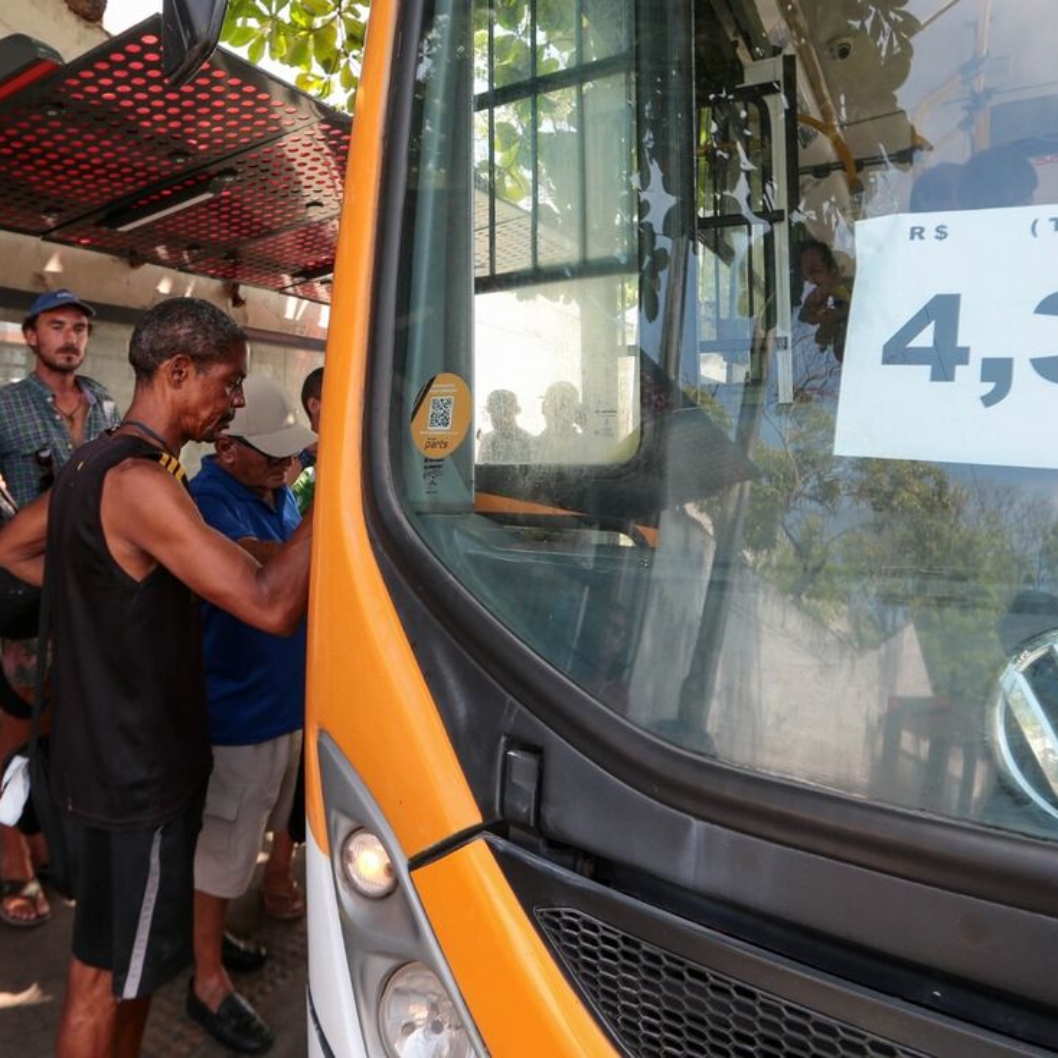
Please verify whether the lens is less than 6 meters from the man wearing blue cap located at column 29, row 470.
Yes
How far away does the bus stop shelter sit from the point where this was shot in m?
~3.31 meters
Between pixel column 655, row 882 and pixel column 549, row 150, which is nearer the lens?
Pixel column 655, row 882
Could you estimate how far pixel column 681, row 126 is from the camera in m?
~1.47 meters
